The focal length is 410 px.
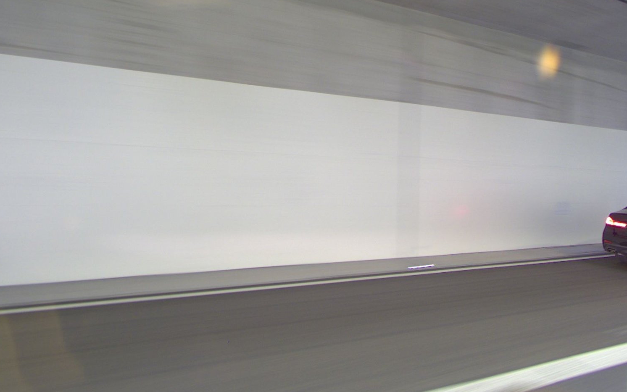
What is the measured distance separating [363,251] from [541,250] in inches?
182

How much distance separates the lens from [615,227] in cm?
698

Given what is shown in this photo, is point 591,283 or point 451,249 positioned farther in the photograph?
point 451,249

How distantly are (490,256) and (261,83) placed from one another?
224 inches

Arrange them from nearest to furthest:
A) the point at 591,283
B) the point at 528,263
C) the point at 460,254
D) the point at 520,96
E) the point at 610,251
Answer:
1. the point at 591,283
2. the point at 610,251
3. the point at 528,263
4. the point at 460,254
5. the point at 520,96

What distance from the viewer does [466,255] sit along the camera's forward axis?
8814mm

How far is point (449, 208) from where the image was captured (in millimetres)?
8751

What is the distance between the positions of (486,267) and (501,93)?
4.12 meters

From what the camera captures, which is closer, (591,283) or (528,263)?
(591,283)

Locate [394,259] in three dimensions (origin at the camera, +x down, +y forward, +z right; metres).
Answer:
(1.21, 8.13, 1.61)

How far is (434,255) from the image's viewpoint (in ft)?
28.3

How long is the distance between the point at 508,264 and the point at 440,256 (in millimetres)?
1329

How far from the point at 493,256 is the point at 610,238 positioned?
2181mm

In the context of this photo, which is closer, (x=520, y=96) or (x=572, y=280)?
(x=572, y=280)

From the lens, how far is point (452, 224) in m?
8.78

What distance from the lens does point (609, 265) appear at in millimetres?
7790

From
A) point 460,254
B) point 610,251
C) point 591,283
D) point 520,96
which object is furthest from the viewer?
point 520,96

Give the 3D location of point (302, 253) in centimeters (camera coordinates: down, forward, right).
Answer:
(97, 744, -19)

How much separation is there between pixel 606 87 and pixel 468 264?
7310 millimetres

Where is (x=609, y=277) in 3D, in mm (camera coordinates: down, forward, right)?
(1336, 6796, 5021)

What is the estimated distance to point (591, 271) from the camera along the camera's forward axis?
7.35m

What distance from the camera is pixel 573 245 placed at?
10060 millimetres

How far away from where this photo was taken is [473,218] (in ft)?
29.7
